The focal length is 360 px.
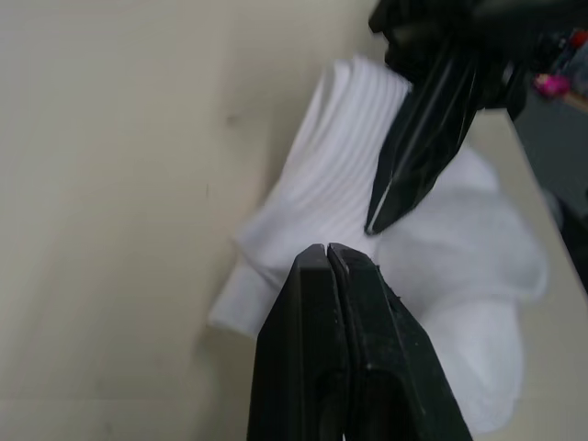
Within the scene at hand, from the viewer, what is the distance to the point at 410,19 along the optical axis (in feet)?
0.409

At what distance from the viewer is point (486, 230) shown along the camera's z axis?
12.5 centimetres

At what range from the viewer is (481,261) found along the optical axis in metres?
0.121

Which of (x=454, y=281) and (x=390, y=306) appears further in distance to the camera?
(x=454, y=281)

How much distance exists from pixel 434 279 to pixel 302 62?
18.1cm

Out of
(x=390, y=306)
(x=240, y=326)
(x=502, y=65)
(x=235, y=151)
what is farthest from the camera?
(x=235, y=151)

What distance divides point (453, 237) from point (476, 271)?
13 mm

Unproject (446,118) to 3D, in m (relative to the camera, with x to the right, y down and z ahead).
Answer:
(0.050, -0.034, 0.122)

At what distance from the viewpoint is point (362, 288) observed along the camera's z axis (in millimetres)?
69

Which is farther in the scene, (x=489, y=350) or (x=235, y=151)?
(x=235, y=151)

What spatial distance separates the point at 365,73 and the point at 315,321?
9.7cm

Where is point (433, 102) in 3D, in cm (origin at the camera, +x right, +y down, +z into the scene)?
(4.5, -3.9, 12.0)

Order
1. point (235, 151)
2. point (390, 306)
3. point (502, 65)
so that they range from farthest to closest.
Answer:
point (235, 151) → point (502, 65) → point (390, 306)

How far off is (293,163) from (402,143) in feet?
0.121

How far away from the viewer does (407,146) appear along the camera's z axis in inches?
4.73

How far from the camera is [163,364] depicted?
0.119 m

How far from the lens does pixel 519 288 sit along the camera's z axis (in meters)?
0.124

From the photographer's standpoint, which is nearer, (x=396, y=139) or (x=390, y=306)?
(x=390, y=306)

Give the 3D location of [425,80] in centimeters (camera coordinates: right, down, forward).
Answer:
(4.4, -4.8, 12.4)

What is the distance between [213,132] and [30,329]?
0.116 metres

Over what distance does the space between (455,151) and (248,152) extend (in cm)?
9.8

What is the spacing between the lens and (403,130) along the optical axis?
12.0 cm

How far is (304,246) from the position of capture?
10.4cm
